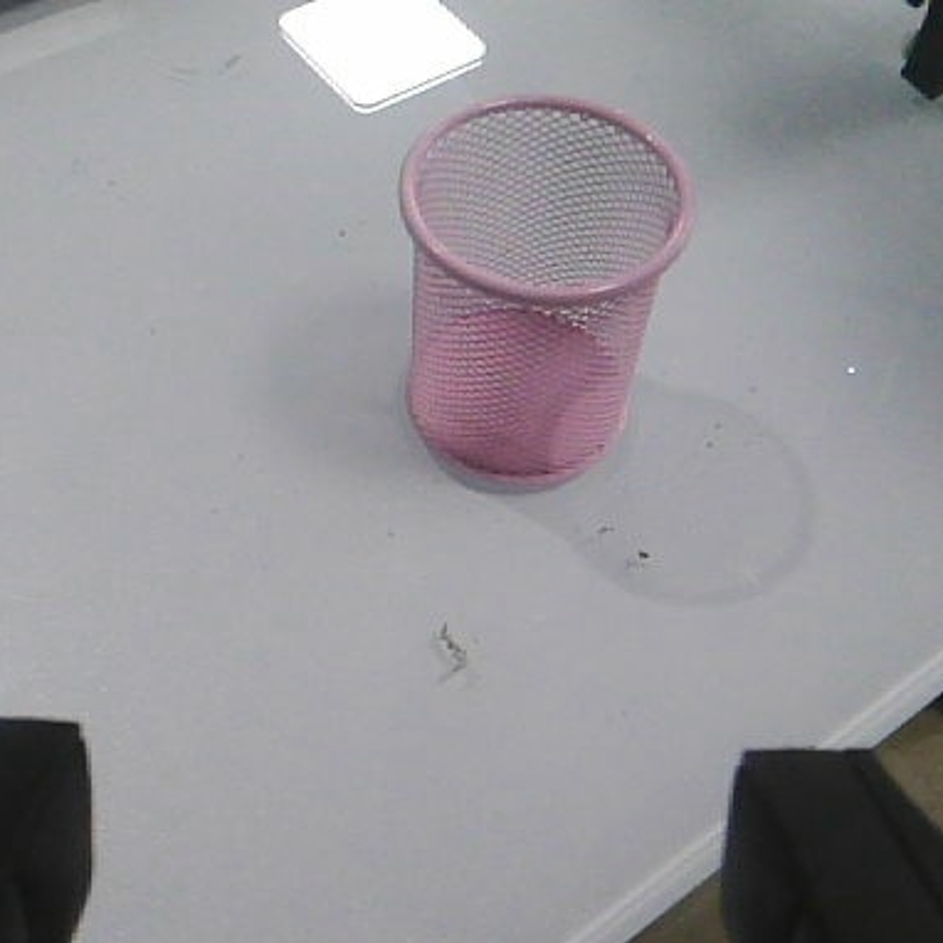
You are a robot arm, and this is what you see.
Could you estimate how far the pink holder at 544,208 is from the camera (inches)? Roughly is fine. ~16 inches.
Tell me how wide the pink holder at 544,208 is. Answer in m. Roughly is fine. ~0.07 meters.
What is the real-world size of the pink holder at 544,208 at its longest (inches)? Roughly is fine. ~5 inches.
